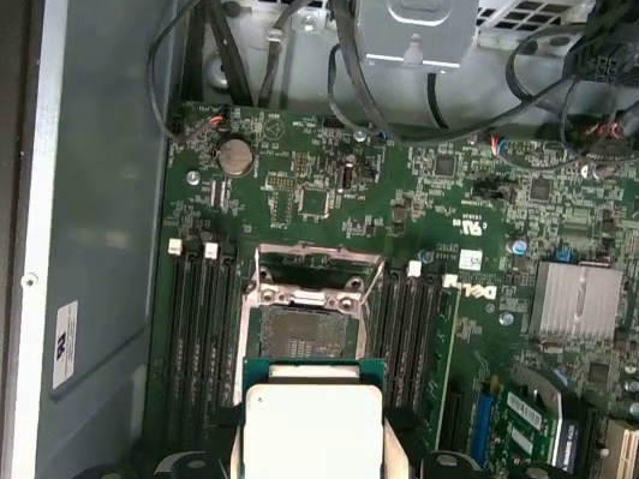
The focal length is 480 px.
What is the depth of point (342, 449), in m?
0.14
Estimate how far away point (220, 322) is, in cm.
29.0
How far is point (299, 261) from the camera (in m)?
0.29
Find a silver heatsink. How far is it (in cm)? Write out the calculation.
Position in the image: (579, 300)
Endpoints: (535, 299), (617, 307)
Size in pixels = √((617 - 535)² + (307 - 299)²) = 82 px
True size ≈ 4.8 cm
Depth = focal length × true size / size in pixels = 480 × 4.8 / 82 = 28.1 cm
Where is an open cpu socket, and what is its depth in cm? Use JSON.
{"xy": [303, 331], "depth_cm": 28.6}
